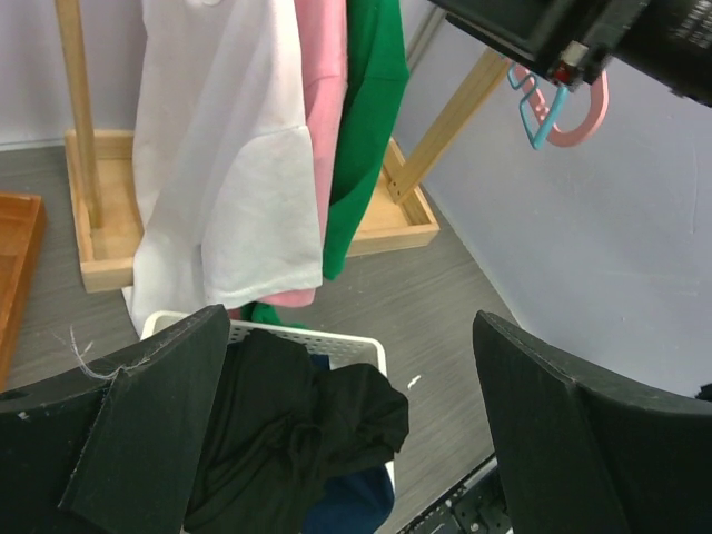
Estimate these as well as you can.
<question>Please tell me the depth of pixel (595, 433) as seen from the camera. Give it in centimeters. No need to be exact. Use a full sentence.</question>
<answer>Pixel (595, 433) is at a depth of 7cm.</answer>
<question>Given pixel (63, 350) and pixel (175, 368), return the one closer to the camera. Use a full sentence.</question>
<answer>Looking at pixel (63, 350) and pixel (175, 368), the camera sits closer to pixel (175, 368).</answer>
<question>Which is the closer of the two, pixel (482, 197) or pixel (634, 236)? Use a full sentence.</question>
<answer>In this photo, of pixel (482, 197) and pixel (634, 236), the one closer to the camera is pixel (634, 236).</answer>
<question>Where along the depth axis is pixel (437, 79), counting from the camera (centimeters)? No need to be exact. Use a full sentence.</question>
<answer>Pixel (437, 79) is at a depth of 90cm.</answer>
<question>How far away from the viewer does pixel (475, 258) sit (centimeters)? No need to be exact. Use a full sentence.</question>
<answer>Relative to the camera, pixel (475, 258) sits at a depth of 89cm.</answer>
